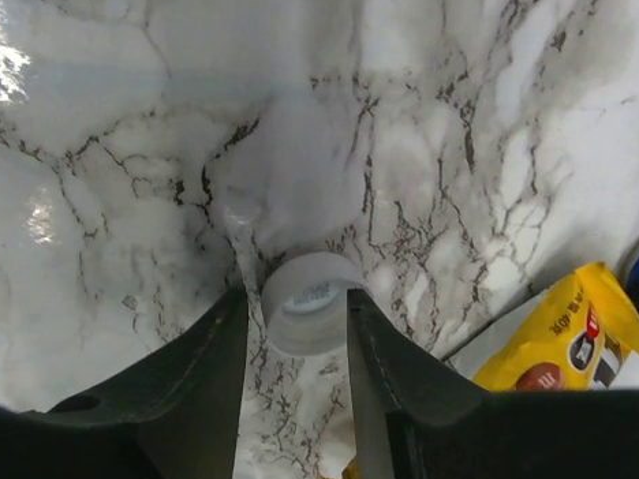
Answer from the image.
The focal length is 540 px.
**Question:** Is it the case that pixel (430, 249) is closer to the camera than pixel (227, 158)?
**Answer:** no

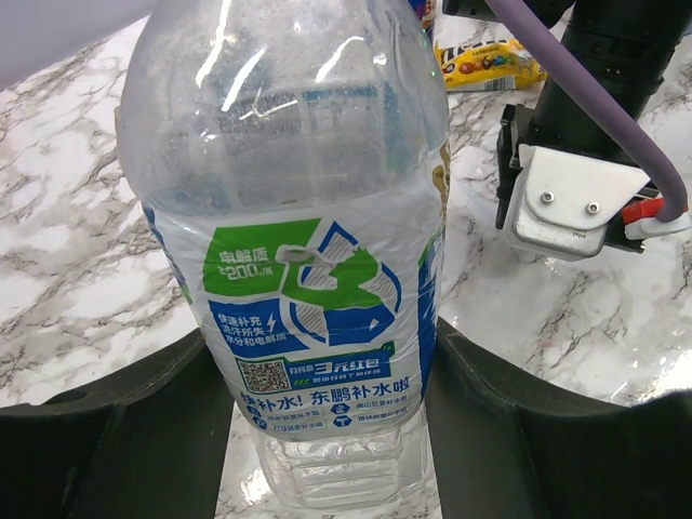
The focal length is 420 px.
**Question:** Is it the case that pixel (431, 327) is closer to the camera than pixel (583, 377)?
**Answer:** yes

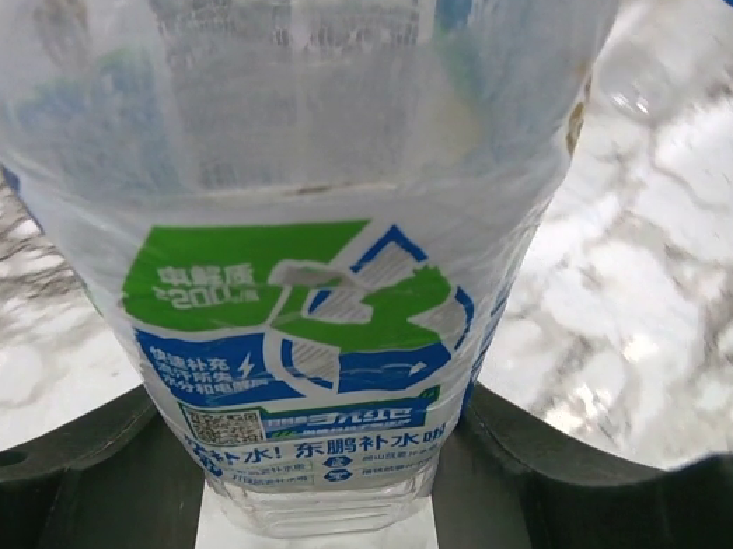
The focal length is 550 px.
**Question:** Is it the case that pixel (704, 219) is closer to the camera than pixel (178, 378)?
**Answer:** no

